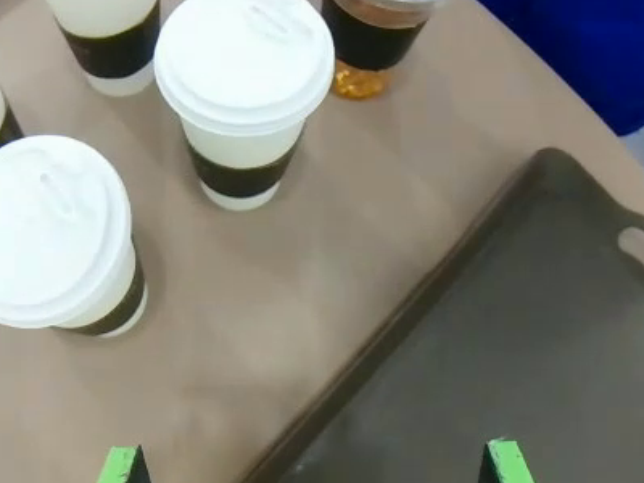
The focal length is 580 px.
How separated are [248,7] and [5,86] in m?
0.268

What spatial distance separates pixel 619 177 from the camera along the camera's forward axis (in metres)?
0.488

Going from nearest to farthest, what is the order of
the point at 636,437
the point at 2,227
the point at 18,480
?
the point at 2,227
the point at 18,480
the point at 636,437

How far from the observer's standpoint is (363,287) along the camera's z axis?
0.420m

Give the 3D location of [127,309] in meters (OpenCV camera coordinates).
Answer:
(-0.116, 0.040, 0.335)

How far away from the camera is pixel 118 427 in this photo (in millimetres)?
368

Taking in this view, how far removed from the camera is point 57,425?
1.186ft

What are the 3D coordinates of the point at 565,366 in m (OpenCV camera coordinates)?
(0.192, 0.095, 0.424)

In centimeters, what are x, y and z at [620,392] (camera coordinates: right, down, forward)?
(24.5, 11.9, 42.4)

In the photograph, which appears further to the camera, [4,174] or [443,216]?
[443,216]

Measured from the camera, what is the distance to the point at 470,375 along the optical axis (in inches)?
16.15

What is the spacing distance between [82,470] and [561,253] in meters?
0.400

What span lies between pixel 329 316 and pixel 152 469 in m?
0.164

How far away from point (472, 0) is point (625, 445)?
42.4 cm

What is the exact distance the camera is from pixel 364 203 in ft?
1.442

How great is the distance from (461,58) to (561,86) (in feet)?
0.334

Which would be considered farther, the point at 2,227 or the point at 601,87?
the point at 601,87

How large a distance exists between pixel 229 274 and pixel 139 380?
0.098m

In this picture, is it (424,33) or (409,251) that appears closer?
(409,251)

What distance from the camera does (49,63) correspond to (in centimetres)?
43.7

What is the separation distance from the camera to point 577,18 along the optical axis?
48.3cm

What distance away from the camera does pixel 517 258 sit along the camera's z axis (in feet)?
1.454

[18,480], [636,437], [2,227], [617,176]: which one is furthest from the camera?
[617,176]
